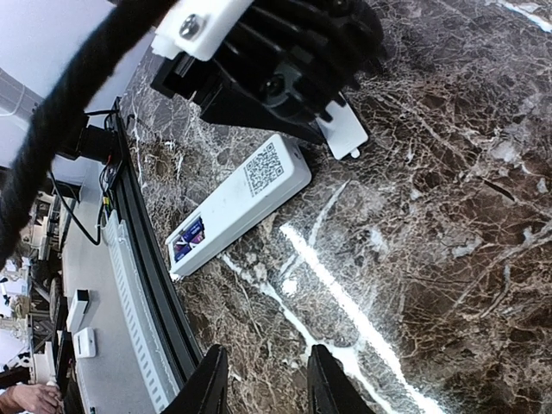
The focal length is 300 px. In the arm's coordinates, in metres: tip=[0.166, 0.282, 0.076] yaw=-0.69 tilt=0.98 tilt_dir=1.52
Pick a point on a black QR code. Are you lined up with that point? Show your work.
Black QR code: at (263, 168)
Spot straight below the gripper: (356, 332)
Error right in the image ≈ -0.047 m
Error up in the image ≈ 0.099 m
Image right, in the arm's axes = (cos(yaw), sin(yaw)) = (cos(-0.69), sin(-0.69)) = (0.771, -0.637)
Image up, in the arm's axes = (-sin(yaw), cos(yaw)) = (0.637, 0.771)
Move = error right × image right + error up × image up = -0.047 × (0.771, -0.637) + 0.099 × (0.637, 0.771) = (0.027, 0.106) m
Goal = tip + move = (0.166, 0.282) + (0.027, 0.106) = (0.193, 0.388) m
Distance to move = √(0.027² + 0.106²) = 0.109 m
Lined up (within 0.02 m)? 0.109 ≥ 0.02, so no
